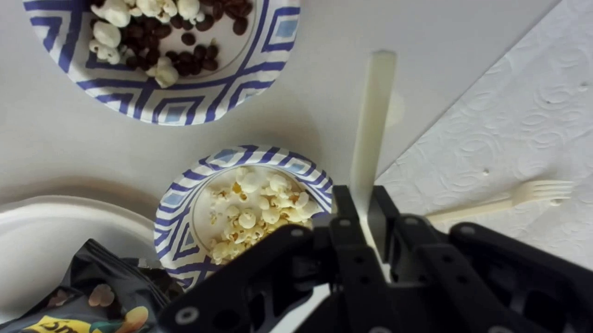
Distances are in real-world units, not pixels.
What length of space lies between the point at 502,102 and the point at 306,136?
0.574 ft

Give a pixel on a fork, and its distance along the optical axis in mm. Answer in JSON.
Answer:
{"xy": [514, 199], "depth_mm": 345}

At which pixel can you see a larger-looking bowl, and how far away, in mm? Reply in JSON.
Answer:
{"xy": [176, 104], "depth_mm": 219}

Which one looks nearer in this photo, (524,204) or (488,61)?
(488,61)

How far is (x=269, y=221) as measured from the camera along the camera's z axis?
0.291 meters

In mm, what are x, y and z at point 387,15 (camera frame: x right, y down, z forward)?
(65, -113, 250)

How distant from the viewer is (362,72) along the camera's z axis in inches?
10.41

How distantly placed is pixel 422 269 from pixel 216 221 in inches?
8.87

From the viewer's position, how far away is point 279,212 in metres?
0.294

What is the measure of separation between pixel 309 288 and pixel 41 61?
0.234 meters

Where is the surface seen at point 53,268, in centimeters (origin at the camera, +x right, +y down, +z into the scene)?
(-20.9, 8.4, 28.8)

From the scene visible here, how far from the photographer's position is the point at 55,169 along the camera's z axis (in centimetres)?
25.7

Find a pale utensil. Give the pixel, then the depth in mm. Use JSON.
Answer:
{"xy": [373, 115], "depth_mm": 152}

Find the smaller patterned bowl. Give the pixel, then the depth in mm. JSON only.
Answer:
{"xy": [172, 217], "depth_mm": 253}

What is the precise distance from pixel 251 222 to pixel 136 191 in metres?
0.096

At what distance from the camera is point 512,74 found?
0.287 meters

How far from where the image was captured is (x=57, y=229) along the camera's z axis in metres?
0.274

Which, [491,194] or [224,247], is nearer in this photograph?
[224,247]

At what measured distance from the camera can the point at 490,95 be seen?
29.2 centimetres

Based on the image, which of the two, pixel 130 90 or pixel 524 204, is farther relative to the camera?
pixel 524 204

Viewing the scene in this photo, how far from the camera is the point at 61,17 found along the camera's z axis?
0.617 ft
